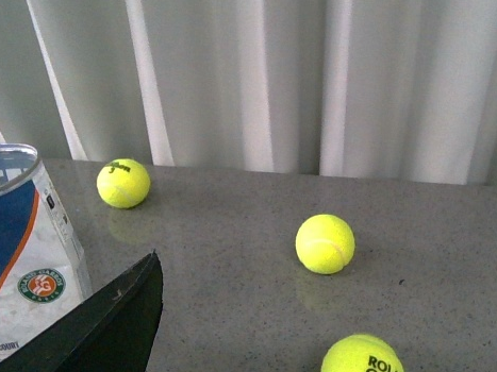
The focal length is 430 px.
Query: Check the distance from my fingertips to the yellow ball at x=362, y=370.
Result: 24.1 cm
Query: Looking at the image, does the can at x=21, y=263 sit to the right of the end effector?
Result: no
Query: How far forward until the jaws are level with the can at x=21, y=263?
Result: 12.5 cm
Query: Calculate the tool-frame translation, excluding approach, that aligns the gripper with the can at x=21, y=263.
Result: left by 18.2 cm, then down by 11.2 cm
